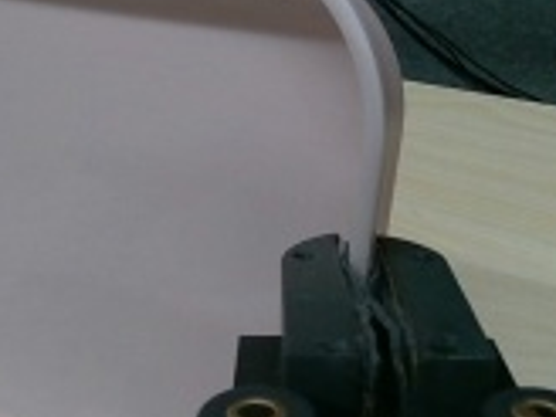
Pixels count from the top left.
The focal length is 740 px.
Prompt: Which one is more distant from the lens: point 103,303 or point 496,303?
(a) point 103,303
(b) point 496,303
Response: (b) point 496,303

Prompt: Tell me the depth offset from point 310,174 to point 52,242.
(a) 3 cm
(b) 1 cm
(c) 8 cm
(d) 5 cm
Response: (d) 5 cm

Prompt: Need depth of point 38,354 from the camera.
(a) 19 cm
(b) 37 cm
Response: (a) 19 cm

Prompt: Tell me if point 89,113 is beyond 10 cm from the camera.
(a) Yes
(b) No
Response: (a) Yes

